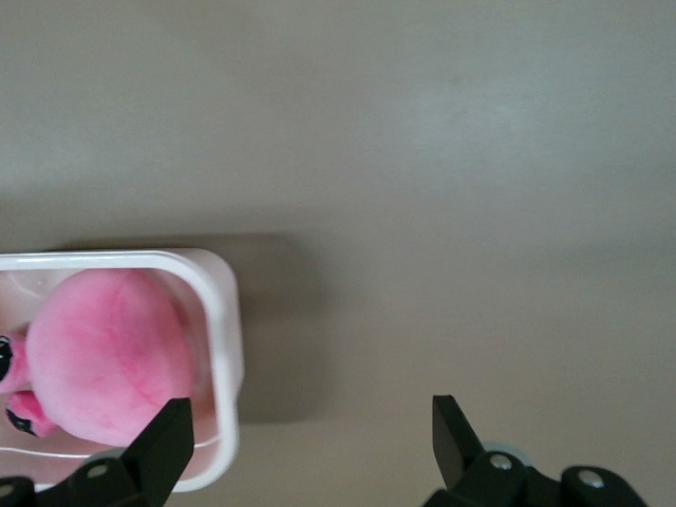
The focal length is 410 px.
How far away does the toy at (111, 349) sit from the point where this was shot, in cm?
Around 36.4 cm
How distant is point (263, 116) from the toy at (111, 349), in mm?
Around 278 mm
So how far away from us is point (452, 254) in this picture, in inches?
Around 18.8 in
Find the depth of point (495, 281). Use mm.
Around 483 mm
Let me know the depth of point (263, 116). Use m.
Around 0.447 m
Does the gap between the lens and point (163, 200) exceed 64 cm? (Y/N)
N
